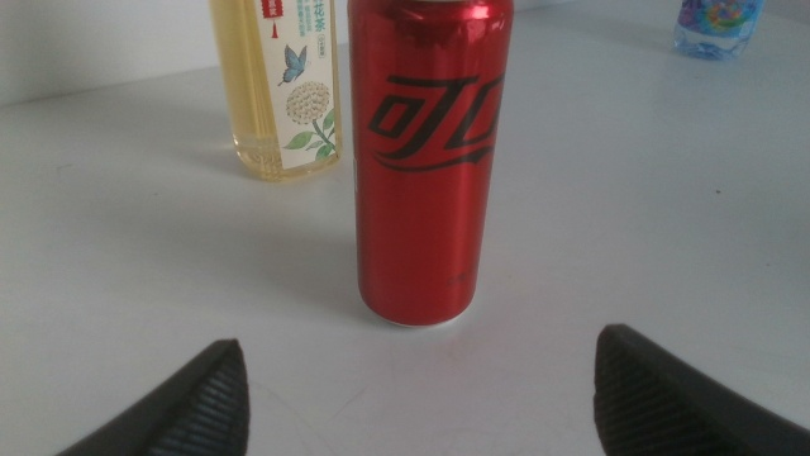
### What distance lies between the yellow bottle located at (280, 88) and the tips of the gripper (centimetres)? Number only.
23.7

### What distance lies between the can located at (425, 165) and the tips of the gripper (centimetres)? Number only.
10.1

